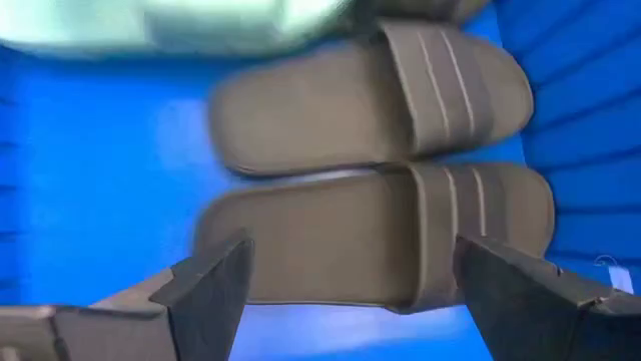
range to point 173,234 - 24.1 cm
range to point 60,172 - 23.9 cm
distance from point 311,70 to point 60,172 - 20.1 cm
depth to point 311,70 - 23.0 cm
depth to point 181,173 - 24.6 cm
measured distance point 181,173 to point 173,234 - 4.5 cm
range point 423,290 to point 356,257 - 4.8 cm
